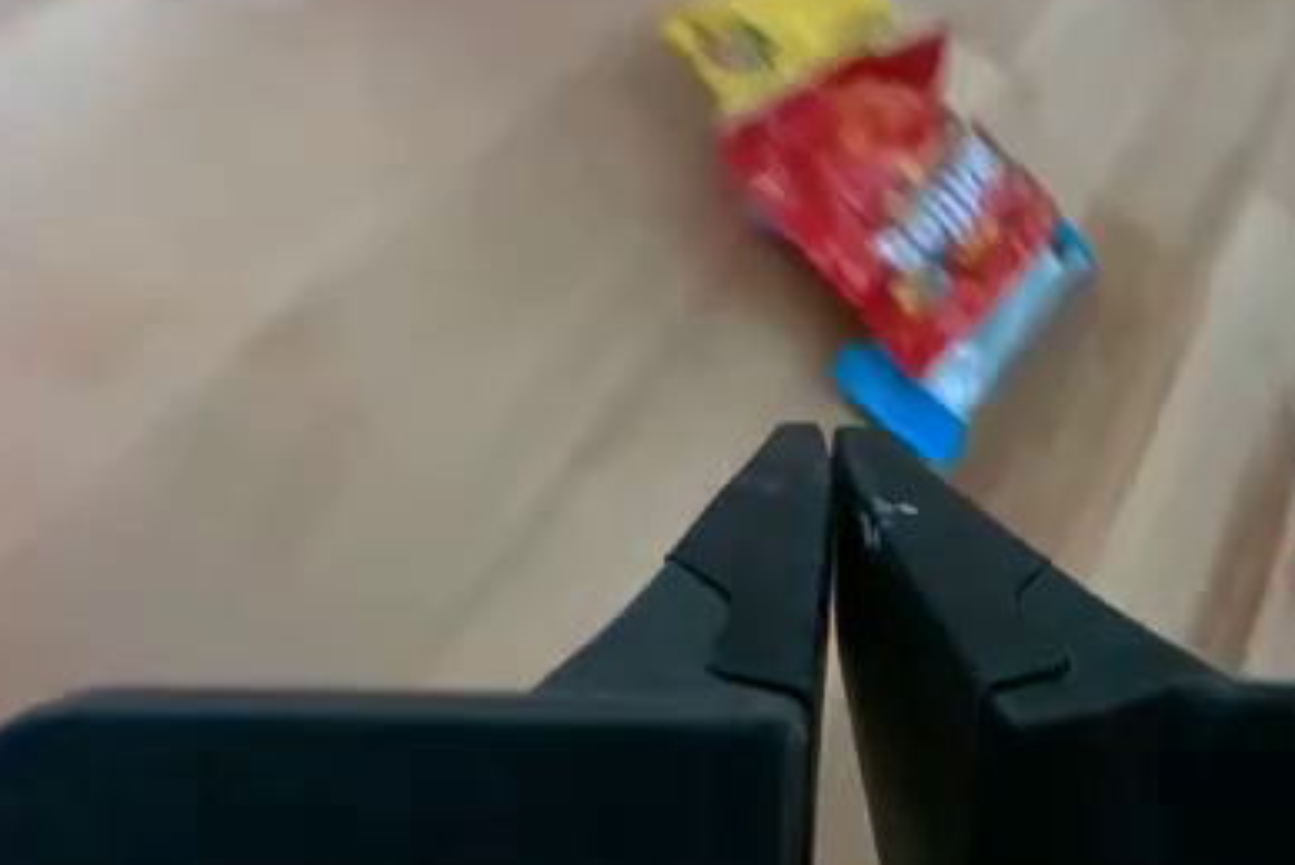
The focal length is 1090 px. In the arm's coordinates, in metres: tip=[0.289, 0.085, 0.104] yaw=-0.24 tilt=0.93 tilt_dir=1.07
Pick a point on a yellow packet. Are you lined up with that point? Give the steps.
Yellow packet: pixel (755, 31)
Going straight down, the gripper lands at: (592, 697)
Gap right in the image ≈ 0.025 m
Gap up in the image ≈ 0.158 m
Image right, in the arm's axes = (cos(yaw), sin(yaw)) = (cos(-0.24), sin(-0.24)) = (0.971, -0.238)
Image up, in the arm's axes = (-sin(yaw), cos(yaw)) = (0.238, 0.971)
Move = gap right × image right + gap up × image up = 0.025 × (0.971, -0.238) + 0.158 × (0.238, 0.971) = (0.062, 0.147) m
New position = tip + move = (0.289, 0.085) + (0.062, 0.147) = (0.351, 0.232) m
Distance to move = √(0.062² + 0.147²) = 0.160 m
Lined up (within 0.02 m)? 0.160 ≥ 0.02, so no
